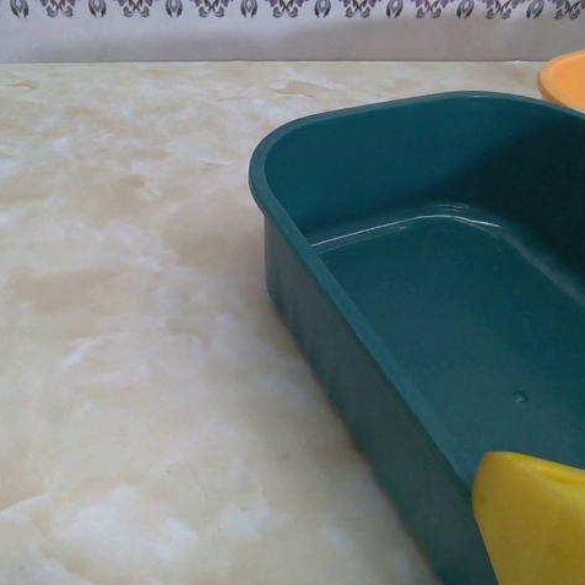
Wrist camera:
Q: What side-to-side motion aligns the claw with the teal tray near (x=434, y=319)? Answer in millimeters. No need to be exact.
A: right: 88 mm
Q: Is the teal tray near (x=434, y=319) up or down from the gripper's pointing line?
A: down
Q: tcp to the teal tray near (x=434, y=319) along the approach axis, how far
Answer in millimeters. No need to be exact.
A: approx. 116 mm
